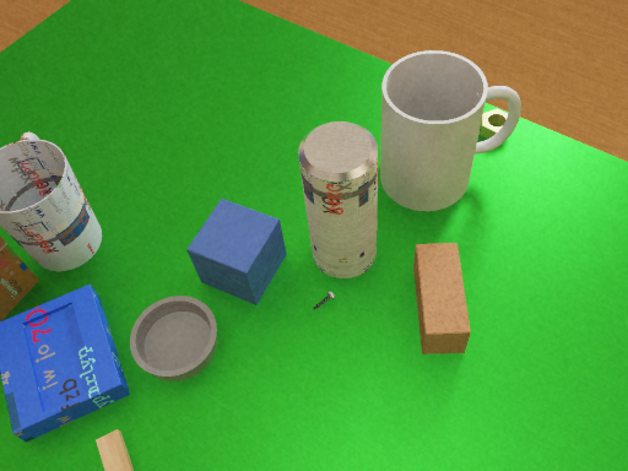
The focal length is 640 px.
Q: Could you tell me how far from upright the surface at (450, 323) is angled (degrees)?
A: ~90°.
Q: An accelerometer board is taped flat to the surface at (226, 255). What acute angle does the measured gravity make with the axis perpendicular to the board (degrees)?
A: ~1°.
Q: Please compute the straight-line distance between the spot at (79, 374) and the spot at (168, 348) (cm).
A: ~7 cm.
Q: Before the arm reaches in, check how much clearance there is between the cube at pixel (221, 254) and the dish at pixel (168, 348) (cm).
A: ~2 cm.
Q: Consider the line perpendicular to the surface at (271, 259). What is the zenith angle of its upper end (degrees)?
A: ~90°.
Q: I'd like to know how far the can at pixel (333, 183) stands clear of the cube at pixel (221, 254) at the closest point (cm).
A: ~2 cm.
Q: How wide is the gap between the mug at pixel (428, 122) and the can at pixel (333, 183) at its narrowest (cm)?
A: ~4 cm.
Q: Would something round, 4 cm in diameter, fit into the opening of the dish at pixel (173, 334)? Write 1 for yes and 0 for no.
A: 1
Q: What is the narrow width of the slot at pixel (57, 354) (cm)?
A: ~4 cm.
